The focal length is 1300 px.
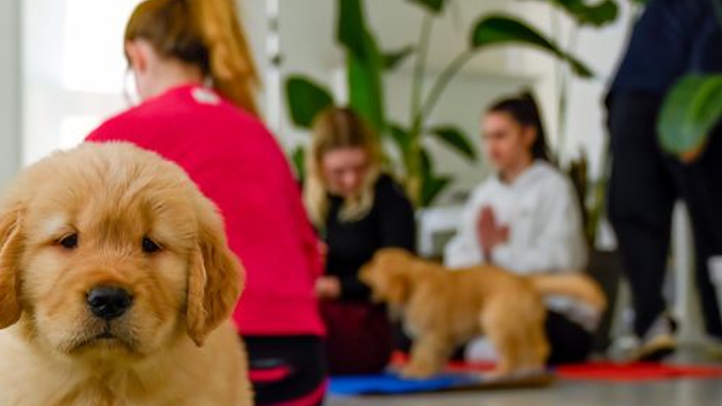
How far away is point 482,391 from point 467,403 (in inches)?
21.6

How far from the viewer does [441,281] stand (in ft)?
17.6

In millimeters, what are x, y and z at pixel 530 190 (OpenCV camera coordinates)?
(778, -58, 5971)

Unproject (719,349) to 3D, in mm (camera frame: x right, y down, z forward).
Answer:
(2137, 875, 7684)

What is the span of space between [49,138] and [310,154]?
19.5ft

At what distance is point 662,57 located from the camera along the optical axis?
22.6 feet

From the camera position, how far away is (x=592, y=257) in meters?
7.37

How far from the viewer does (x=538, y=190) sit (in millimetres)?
5928

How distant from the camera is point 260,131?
121 inches

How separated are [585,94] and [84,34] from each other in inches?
180

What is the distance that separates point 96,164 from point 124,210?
7cm

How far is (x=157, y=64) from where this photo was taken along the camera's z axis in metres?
3.02

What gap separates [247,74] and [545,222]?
9.98 feet

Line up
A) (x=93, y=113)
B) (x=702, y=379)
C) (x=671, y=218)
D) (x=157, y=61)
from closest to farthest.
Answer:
(x=157, y=61) < (x=702, y=379) < (x=671, y=218) < (x=93, y=113)

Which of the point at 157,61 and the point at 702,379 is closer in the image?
the point at 157,61

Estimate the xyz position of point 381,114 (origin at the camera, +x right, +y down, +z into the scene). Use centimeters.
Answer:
(15, -63, 935)

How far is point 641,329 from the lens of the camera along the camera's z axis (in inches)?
268

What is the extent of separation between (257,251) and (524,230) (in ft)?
9.80

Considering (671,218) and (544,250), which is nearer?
(544,250)

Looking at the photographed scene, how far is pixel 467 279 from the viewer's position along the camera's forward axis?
5.45 metres

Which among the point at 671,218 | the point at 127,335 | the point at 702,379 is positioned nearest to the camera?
the point at 127,335

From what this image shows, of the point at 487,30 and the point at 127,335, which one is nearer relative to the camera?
the point at 127,335

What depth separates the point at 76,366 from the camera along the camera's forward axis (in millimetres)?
1466
